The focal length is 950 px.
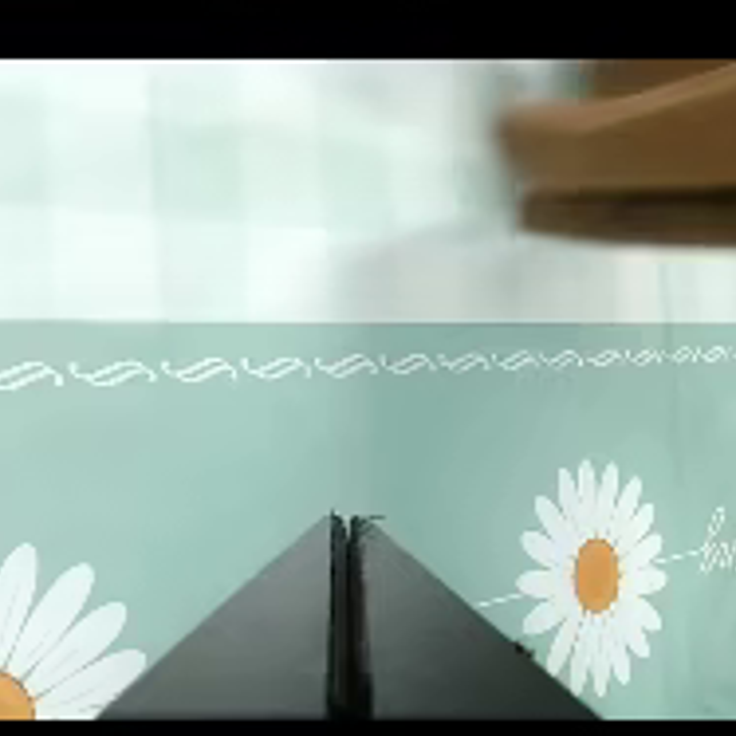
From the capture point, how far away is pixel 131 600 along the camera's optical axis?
13.02 inches

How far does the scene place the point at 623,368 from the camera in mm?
511

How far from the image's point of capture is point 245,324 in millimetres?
371

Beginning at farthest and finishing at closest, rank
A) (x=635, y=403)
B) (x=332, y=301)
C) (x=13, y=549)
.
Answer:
(x=635, y=403) > (x=332, y=301) > (x=13, y=549)

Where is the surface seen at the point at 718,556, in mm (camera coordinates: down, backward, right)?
(111, -551, 205)

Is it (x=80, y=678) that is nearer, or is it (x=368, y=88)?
(x=80, y=678)

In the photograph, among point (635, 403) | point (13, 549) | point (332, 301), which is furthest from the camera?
point (635, 403)

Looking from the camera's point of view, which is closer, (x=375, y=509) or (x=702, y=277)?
(x=375, y=509)

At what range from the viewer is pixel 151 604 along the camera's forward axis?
1.100ft

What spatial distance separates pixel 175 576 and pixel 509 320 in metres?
0.208

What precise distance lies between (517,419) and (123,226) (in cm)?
21.2

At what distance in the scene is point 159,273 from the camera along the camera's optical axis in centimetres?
34.9

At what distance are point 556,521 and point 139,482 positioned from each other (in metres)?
0.222

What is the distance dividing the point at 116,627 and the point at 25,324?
10.9 centimetres

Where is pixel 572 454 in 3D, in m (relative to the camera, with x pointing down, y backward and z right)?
(0.044, -0.481, 0.104)

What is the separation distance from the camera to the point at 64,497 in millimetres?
320

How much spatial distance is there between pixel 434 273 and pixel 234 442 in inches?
5.12

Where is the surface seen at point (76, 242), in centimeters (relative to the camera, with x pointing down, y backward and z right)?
(-4.4, -33.1, -10.2)

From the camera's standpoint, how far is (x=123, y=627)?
12.92 inches

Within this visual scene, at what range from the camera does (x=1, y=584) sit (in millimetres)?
304

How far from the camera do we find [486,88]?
0.464 metres

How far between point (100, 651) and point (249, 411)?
104mm

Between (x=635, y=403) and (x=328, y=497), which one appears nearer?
(x=328, y=497)
